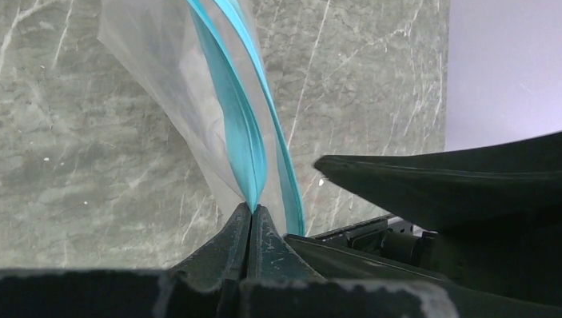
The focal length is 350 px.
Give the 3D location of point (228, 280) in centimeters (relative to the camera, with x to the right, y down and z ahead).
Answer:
(-1.1, 2.5, 7.0)

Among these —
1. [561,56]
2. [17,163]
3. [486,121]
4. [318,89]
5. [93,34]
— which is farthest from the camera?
[486,121]

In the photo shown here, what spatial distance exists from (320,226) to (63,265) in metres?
0.317

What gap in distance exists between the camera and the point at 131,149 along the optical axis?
29.7 centimetres

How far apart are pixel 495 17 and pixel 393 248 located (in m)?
0.514

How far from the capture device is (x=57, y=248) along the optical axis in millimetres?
258

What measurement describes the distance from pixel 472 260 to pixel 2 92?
30.5 cm

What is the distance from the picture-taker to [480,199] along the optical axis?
14.2 centimetres

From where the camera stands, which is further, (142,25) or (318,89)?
(318,89)

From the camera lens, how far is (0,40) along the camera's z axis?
0.232m

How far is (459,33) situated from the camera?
0.756m

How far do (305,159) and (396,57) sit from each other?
286mm

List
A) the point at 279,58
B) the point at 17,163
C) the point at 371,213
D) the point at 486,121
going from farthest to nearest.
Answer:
1. the point at 486,121
2. the point at 371,213
3. the point at 279,58
4. the point at 17,163

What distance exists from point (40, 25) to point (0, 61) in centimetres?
3.9

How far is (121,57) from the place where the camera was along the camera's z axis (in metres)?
0.289

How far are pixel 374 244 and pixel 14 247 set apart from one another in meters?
0.477

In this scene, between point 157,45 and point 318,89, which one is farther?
point 318,89

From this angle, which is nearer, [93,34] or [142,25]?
[93,34]

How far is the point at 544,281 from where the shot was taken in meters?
0.125

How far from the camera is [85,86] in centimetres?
26.9

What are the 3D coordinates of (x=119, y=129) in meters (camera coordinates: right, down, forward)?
(-0.137, -0.025, 0.289)

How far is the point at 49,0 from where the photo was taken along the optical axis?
25.1cm

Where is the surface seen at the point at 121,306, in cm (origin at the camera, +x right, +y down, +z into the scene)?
(-1.5, 1.4, 3.1)
